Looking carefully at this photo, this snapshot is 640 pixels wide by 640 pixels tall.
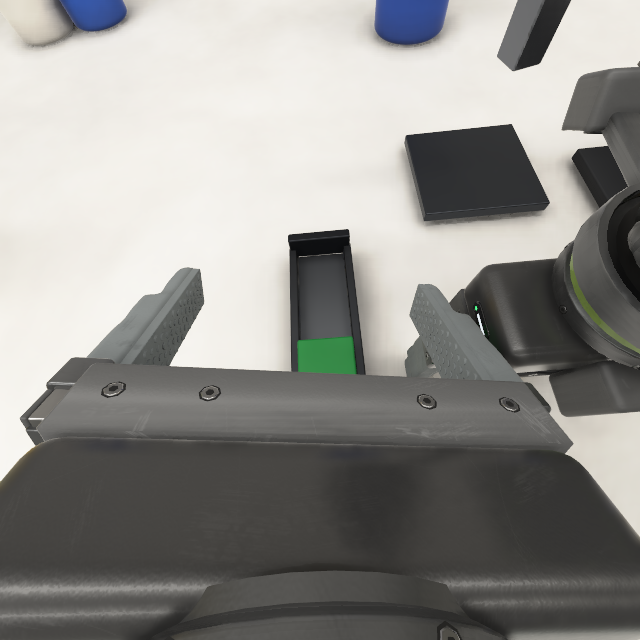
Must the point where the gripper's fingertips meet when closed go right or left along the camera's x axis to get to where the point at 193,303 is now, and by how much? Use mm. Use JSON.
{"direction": "left", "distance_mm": 54}

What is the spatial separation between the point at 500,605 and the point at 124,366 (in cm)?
8.4

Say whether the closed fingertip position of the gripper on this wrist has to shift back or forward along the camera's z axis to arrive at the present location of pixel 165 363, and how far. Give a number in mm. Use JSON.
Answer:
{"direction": "back", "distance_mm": 47}

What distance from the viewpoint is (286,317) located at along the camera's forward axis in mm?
311

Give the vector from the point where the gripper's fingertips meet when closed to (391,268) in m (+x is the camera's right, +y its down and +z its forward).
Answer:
(0.080, -0.040, 0.162)

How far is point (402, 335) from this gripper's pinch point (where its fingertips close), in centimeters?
15.8

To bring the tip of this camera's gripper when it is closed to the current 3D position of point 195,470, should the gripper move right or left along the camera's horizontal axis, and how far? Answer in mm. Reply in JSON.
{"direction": "left", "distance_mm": 17}

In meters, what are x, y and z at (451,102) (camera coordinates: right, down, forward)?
(0.183, -0.303, 0.430)

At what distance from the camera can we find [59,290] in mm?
345

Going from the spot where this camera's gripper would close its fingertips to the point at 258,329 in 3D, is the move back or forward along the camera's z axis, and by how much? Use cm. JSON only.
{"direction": "forward", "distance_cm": 14.4}

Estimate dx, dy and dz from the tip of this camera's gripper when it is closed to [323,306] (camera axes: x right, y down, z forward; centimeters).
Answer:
(0.8, 0.1, 13.6)

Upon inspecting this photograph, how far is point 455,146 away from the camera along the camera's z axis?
368mm

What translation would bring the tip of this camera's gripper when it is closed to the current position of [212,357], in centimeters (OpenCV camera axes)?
(-9.9, 5.1, 13.6)

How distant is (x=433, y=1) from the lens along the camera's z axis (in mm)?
447

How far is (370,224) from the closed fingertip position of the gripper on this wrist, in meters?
0.220

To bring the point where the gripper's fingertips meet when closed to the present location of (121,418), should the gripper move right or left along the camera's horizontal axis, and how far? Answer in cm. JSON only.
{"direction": "left", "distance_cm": 3.5}

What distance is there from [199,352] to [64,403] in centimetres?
24.7

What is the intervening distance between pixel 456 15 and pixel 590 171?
1.324ft

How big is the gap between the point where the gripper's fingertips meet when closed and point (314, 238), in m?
0.147

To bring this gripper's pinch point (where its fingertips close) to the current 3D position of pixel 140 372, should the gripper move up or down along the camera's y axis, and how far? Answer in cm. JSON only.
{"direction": "down", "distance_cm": 2.7}
